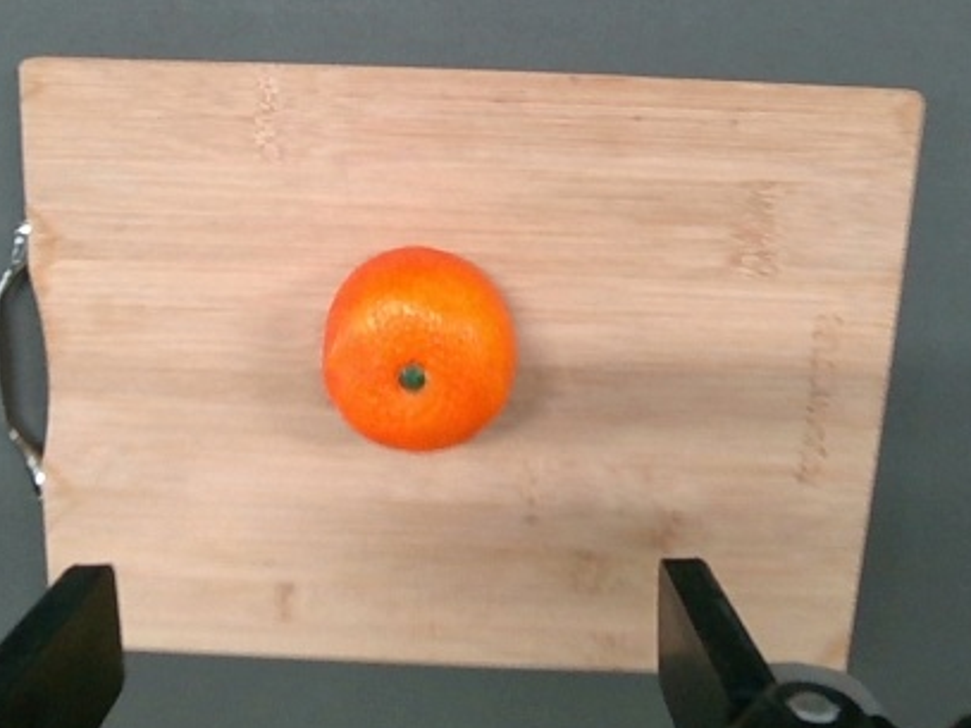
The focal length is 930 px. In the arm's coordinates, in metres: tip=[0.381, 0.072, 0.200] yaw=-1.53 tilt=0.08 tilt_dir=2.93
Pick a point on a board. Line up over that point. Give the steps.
Board: at (690, 239)
Going straight down, the gripper lands at: (428, 390)
Error right in the picture ≈ 0.097 m
Error up in the picture ≈ 0.041 m
Picture right, in the arm's axes = (cos(yaw), sin(yaw)) = (cos(-1.53), sin(-1.53)) = (0.041, -0.999)
Picture up, in the arm's axes = (-sin(yaw), cos(yaw)) = (0.999, 0.041)
Move = error right · picture right + error up · picture up = 0.097 · (0.041, -0.999) + 0.041 · (0.999, 0.041) = (0.045, -0.095) m
Goal = tip + move = (0.381, 0.072) + (0.045, -0.095) = (0.426, -0.023) m
Length of the move = √(0.045² + (-0.095)²) = 0.105 m
Lined up before the move (within 0.02 m)? 0.105 ≥ 0.02, so no
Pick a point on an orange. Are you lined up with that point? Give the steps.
Orange: at (421, 347)
Going straight down, the gripper lands at: (428, 390)
Error right in the picture ≈ -0.001 m
Error up in the picture ≈ 0.015 m
Picture right, in the arm's axes = (cos(yaw), sin(yaw)) = (cos(-1.53), sin(-1.53)) = (0.041, -0.999)
Picture up, in the arm's axes = (-sin(yaw), cos(yaw)) = (0.999, 0.041)
Move = error right · picture right + error up · picture up = -0.001 · (0.041, -0.999) + 0.015 · (0.999, 0.041) = (0.015, 0.002) m
Goal = tip + move = (0.381, 0.072) + (0.015, 0.002) = (0.396, 0.074) m
Length of the move = √(0.015² + 0.002²) = 0.015 m
Lined up (within 0.02 m)? 0.015 < 0.02, so yes
